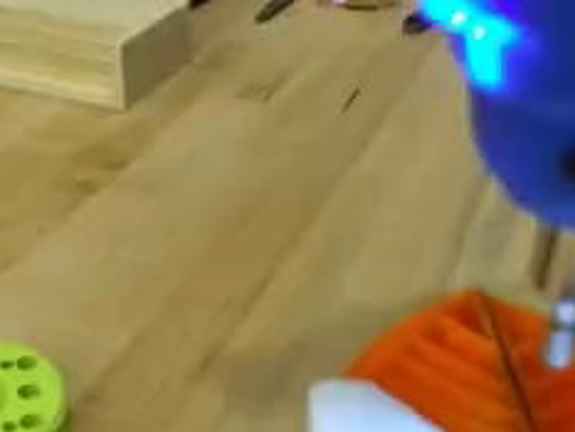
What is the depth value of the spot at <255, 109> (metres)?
0.679
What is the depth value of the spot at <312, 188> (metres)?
0.578
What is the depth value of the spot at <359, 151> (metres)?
0.624
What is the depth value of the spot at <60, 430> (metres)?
0.369
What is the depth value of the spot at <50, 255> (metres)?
0.504
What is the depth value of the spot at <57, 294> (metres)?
0.472
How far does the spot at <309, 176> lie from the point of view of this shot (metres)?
0.594
